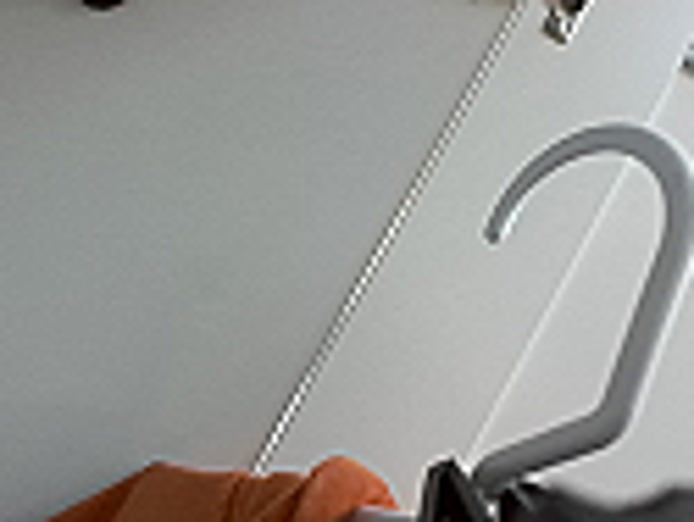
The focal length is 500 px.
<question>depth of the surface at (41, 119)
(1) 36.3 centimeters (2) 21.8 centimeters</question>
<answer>1</answer>
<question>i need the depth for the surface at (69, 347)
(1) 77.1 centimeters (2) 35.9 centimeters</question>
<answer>2</answer>
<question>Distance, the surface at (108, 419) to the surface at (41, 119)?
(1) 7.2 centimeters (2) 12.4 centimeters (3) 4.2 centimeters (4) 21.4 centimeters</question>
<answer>4</answer>
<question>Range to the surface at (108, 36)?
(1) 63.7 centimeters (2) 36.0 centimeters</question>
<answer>2</answer>
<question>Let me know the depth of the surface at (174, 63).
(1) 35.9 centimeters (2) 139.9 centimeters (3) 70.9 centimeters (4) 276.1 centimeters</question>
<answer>1</answer>
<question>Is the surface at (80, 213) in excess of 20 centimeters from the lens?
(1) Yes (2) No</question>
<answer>1</answer>
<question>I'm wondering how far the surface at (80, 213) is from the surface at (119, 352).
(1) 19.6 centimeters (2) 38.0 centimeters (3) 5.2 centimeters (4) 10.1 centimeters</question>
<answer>4</answer>
